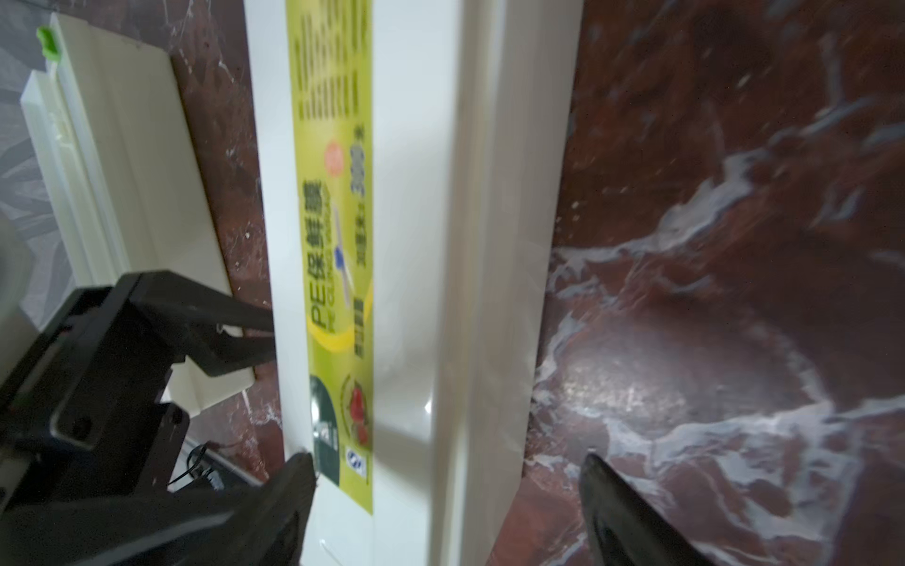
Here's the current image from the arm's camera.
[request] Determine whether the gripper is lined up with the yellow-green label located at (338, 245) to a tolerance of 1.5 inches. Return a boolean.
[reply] false
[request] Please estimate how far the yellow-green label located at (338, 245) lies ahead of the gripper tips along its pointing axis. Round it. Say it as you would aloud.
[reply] one inch
